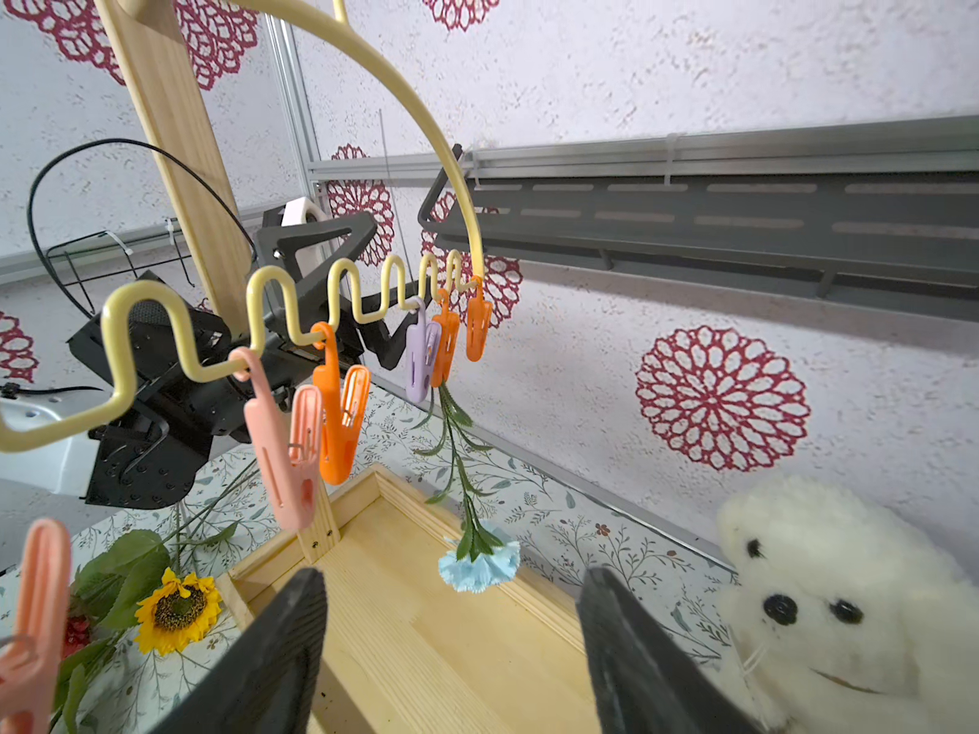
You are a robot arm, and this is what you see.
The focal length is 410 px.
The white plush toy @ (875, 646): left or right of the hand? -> right
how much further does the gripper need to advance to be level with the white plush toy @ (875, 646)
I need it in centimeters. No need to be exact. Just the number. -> 9
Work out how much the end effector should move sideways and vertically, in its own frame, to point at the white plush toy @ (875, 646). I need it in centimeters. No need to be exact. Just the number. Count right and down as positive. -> 25, 16
